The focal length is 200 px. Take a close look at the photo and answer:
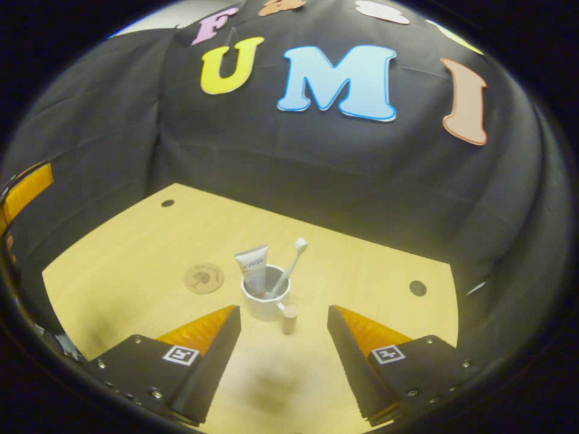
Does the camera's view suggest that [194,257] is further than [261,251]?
Yes

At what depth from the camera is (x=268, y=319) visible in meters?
0.292

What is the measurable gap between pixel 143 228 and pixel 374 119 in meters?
0.774

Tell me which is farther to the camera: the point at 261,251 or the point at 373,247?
the point at 373,247

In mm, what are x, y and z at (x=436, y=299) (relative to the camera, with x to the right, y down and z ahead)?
(384, 238, 347)

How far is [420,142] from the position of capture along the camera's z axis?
1.304 ft

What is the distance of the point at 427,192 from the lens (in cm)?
45.1

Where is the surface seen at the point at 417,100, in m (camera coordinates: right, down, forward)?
(0.343, -0.357, 0.339)

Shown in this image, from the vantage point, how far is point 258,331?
28.2 centimetres

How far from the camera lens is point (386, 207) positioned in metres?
0.527

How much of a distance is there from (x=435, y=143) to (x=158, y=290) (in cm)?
79.0

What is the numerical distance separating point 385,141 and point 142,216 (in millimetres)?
823

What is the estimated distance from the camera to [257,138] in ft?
2.021

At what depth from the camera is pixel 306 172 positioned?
0.594 meters

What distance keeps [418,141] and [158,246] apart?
2.536ft

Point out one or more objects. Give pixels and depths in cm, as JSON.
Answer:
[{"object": "round brown coaster", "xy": [204, 278], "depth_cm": 37.2}, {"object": "white cup", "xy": [263, 305], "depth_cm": 25.8}, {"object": "white toothpaste tube", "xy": [253, 268], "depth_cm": 25.5}, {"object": "wooden desktop", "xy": [140, 247], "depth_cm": 41.1}, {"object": "white toothbrush", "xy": [286, 274], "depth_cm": 27.2}]

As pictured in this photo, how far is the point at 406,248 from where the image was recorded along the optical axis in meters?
0.552

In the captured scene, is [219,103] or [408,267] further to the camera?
[219,103]
